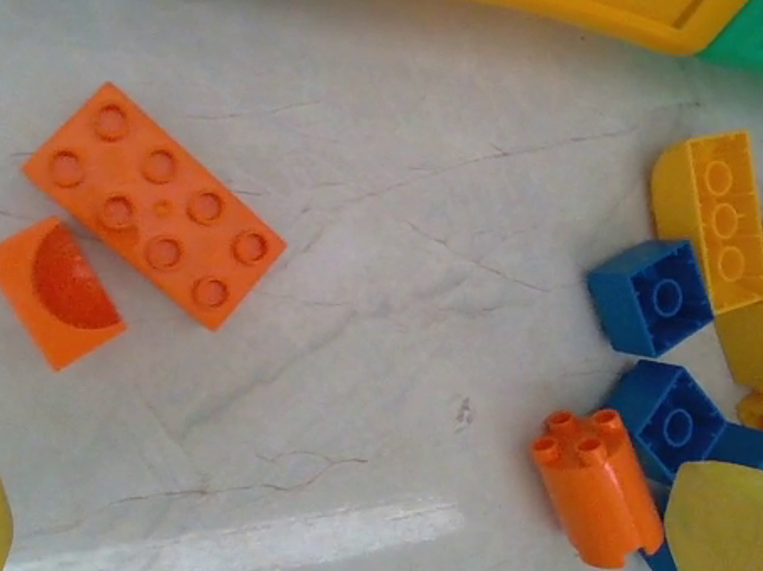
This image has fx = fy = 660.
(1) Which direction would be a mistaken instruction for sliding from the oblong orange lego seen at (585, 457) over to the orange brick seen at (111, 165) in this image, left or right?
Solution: Right.
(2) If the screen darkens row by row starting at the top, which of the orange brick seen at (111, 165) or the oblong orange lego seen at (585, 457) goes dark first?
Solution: The orange brick.
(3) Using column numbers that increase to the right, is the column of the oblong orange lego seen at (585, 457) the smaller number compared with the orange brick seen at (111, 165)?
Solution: No.
